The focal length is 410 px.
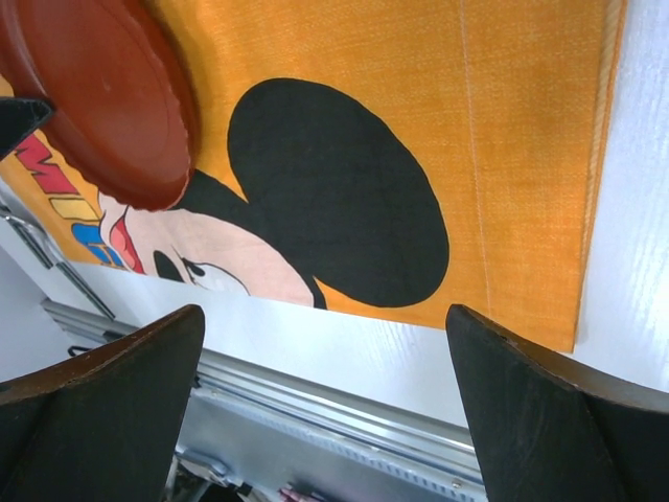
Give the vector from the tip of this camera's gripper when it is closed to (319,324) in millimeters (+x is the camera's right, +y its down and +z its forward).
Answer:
(-9, 40, 203)

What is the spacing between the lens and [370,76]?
7.31 inches

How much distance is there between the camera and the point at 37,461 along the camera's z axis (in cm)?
6.5

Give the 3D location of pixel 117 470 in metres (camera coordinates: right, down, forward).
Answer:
(-0.048, 0.048, 0.089)

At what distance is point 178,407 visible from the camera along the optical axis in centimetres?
12.4

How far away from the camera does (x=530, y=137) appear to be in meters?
0.171

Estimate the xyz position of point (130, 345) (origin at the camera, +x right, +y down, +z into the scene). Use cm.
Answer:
(-5.1, 2.3, 10.1)

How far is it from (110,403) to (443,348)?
0.813ft

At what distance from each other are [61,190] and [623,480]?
48.5 centimetres

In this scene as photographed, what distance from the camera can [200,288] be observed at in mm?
410

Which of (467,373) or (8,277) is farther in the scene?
(8,277)

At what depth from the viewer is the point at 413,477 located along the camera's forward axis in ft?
1.505

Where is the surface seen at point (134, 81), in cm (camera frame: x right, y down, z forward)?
(-12.5, -10.8, 25.3)

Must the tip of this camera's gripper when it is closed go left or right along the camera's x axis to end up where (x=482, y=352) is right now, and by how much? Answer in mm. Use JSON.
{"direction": "right", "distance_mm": 45}

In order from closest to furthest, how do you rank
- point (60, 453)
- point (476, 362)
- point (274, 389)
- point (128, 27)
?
point (60, 453), point (476, 362), point (128, 27), point (274, 389)

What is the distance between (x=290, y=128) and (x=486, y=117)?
4.10 inches

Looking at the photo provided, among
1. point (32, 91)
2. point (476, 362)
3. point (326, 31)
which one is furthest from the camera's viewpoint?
point (32, 91)

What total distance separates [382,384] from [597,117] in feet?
0.920

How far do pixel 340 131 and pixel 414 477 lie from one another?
16.05 inches

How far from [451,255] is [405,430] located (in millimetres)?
245

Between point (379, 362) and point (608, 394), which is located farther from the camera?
point (379, 362)

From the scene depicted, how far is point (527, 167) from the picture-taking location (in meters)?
0.181

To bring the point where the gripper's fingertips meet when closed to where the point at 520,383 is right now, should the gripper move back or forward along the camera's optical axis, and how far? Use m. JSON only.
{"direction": "back", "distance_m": 0.056}

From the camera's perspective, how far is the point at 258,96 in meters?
0.221

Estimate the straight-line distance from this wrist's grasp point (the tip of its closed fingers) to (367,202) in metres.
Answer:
0.102

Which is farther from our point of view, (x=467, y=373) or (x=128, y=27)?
(x=128, y=27)

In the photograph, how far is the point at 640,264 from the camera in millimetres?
187
